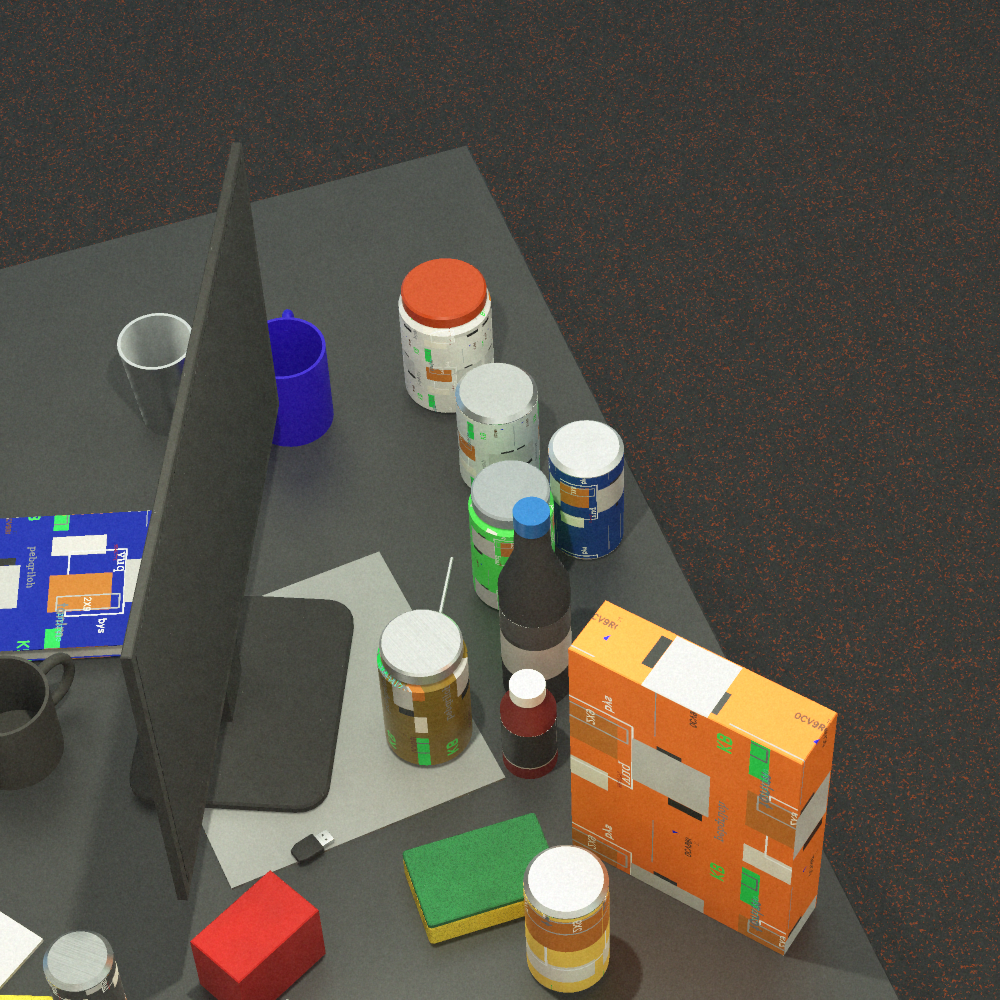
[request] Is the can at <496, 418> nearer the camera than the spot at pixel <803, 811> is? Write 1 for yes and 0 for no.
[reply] 0
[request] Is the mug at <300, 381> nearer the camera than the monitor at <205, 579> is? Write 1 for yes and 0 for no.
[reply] 0
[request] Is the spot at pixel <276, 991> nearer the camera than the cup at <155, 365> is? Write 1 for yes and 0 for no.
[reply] 1
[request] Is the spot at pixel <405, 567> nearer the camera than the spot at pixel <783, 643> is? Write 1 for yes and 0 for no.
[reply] 1
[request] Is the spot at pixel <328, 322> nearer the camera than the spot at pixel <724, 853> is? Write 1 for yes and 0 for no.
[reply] 0
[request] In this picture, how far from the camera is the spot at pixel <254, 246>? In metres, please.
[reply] Approx. 2.24 metres
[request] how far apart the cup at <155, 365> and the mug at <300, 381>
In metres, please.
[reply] Approx. 0.16 metres
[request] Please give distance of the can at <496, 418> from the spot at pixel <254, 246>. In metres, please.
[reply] Approx. 0.28 metres
